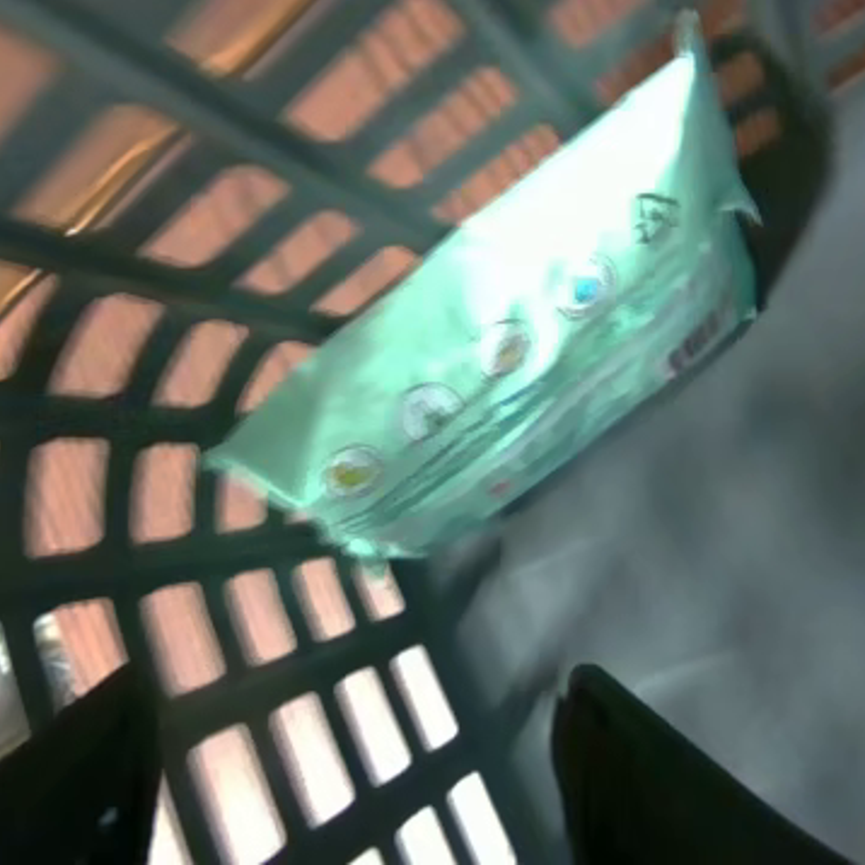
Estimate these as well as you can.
Q: fingertip offset to the pale teal foil packet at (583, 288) in gripper frame? Answer: 4.1 cm right; 3.4 cm up; 6.4 cm forward.
